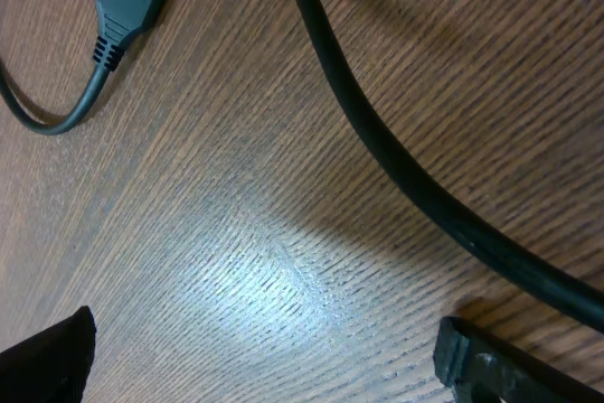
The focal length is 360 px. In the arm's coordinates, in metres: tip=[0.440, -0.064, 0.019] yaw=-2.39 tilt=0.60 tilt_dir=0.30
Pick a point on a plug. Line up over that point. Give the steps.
Plug: at (115, 26)
Going straight down, the gripper lands at: (317, 292)
Offset right in the image ≈ -0.077 m
Offset up in the image ≈ 0.091 m
Image right, in the arm's axes = (cos(yaw), sin(yaw)) = (cos(-2.39), sin(-2.39)) = (-0.731, -0.683)
Image up, in the arm's axes = (-sin(yaw), cos(yaw)) = (0.683, -0.731)
Move = offset right × image right + offset up × image up = -0.077 × (-0.731, -0.683) + 0.091 × (0.683, -0.731) = (0.118, -0.014) m
Goal = tip + move = (0.440, -0.064) + (0.118, -0.014) = (0.558, -0.078) m
Length of the move = √(0.118² + (-0.014)²) = 0.119 m
Lined up to begin with (within 0.02 m)? 0.119 ≥ 0.02, so no
